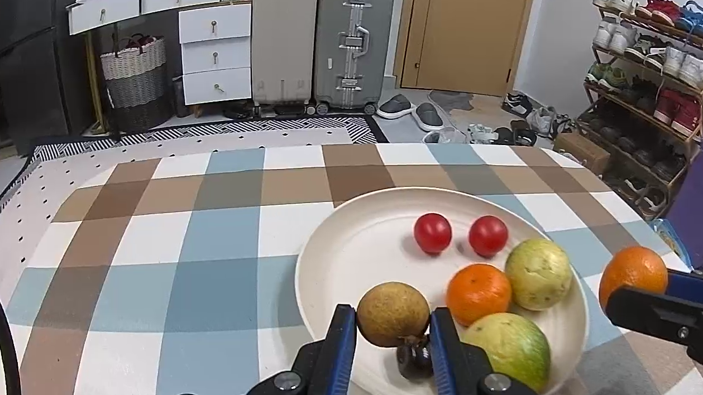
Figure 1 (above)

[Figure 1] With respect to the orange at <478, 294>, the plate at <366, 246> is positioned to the left in the frame.
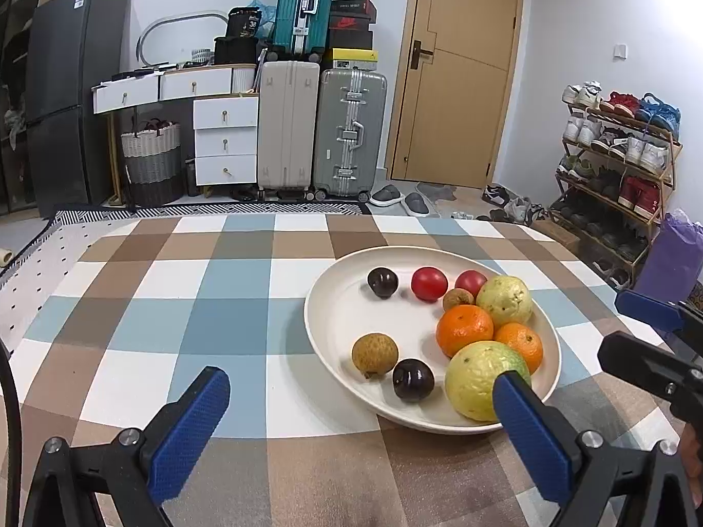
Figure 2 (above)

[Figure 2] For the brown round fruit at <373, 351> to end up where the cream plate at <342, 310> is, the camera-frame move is 0.022 meters to the left, 0.020 meters up and 0.059 meters forward.
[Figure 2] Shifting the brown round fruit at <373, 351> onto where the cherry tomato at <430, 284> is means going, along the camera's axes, 0.051 meters to the right, 0.039 meters up and 0.074 meters forward.
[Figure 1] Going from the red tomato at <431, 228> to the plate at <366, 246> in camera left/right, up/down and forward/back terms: 0.048 meters to the left, 0.013 meters down and 0.005 meters forward.
